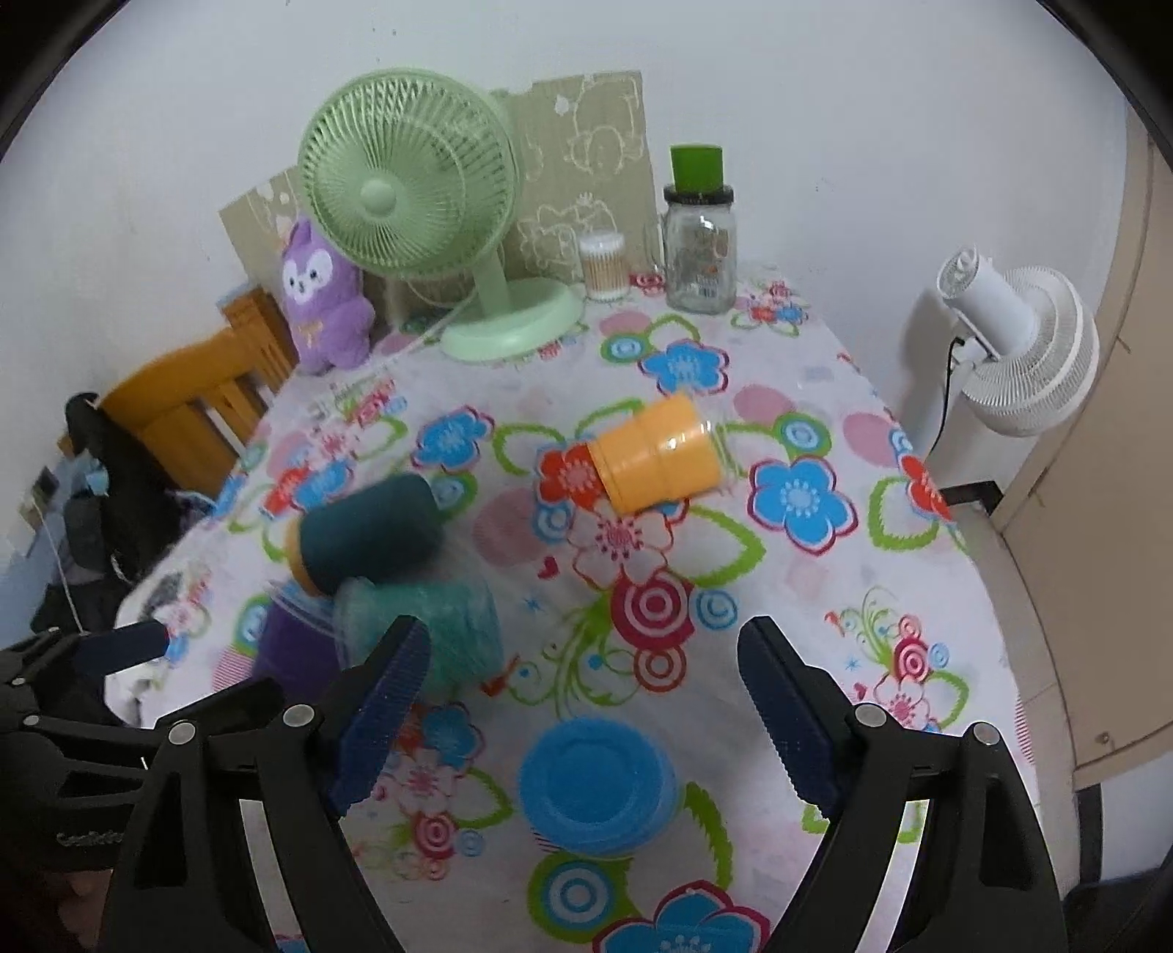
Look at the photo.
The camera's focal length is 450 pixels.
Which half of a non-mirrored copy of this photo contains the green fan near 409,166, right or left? Left.
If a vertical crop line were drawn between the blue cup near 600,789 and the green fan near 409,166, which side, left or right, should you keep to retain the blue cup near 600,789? Right.
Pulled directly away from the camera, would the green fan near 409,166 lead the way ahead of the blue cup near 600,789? Yes.
